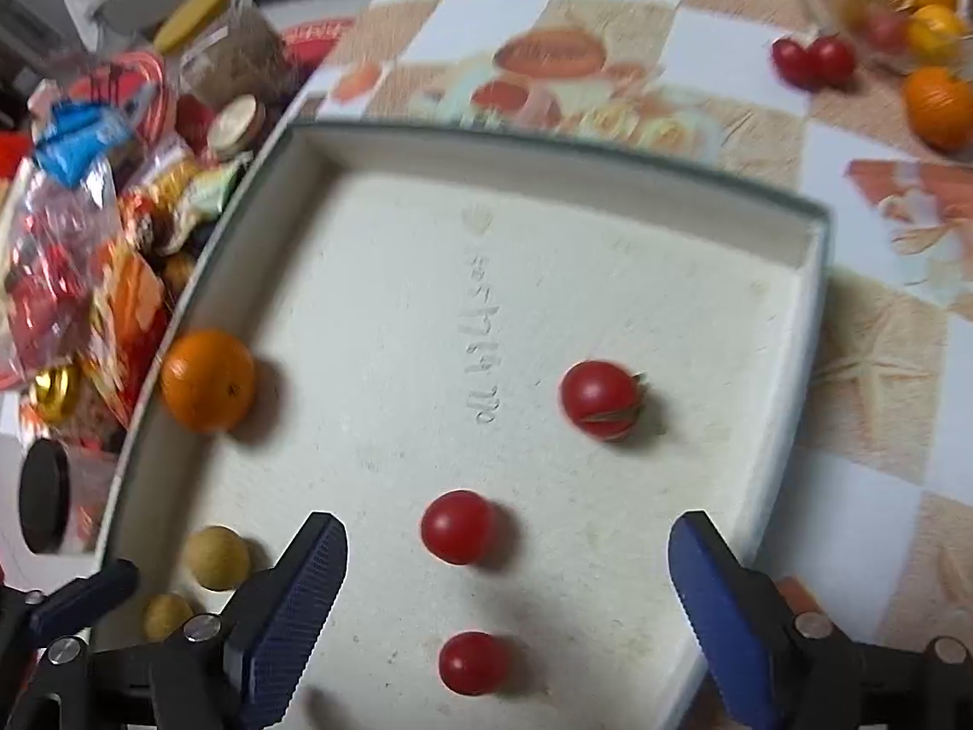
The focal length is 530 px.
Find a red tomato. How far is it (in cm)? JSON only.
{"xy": [455, 528], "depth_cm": 14.1}
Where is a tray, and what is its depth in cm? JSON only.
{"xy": [369, 254], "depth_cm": 19.7}
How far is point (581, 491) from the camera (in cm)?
15.3
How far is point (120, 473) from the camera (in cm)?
16.8
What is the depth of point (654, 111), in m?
0.182
